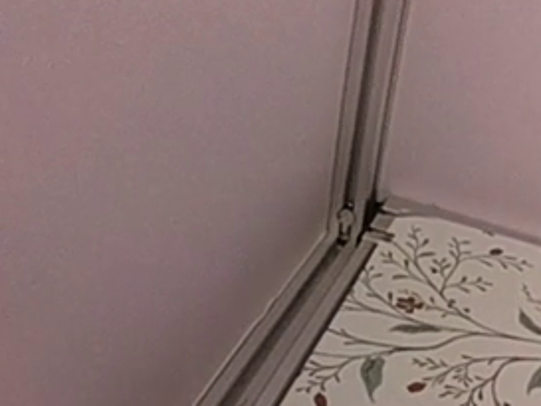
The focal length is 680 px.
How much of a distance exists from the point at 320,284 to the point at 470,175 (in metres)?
0.158

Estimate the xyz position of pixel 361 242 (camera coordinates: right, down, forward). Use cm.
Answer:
(6.1, 2.6, 44.8)

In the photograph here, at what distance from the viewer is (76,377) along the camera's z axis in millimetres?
241

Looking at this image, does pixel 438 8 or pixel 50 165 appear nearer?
pixel 50 165

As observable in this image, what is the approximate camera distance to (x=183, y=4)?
256 mm

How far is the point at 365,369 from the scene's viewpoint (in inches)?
13.31

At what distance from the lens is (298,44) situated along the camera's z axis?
0.375 metres

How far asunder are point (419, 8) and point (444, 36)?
0.027 m

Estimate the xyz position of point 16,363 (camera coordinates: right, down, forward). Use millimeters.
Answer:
(-85, 50, 209)

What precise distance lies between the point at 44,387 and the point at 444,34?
1.177 ft

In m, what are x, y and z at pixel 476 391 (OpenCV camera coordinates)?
(0.104, 0.097, 0.325)

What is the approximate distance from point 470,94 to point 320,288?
182 millimetres

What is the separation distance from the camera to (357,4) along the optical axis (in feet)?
1.470

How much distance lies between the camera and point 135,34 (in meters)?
0.233

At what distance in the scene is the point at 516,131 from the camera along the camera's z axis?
0.463 meters

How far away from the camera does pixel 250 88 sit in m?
0.334

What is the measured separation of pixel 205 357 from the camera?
0.344 meters

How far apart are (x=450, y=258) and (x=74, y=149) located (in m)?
0.286

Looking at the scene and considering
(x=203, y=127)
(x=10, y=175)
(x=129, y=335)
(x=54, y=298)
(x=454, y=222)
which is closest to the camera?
(x=10, y=175)

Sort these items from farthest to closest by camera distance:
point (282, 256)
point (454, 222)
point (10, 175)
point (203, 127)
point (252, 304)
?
point (454, 222) → point (282, 256) → point (252, 304) → point (203, 127) → point (10, 175)

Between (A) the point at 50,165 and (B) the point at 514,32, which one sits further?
(B) the point at 514,32

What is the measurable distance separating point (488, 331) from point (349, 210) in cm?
16.8

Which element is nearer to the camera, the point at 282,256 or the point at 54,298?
the point at 54,298
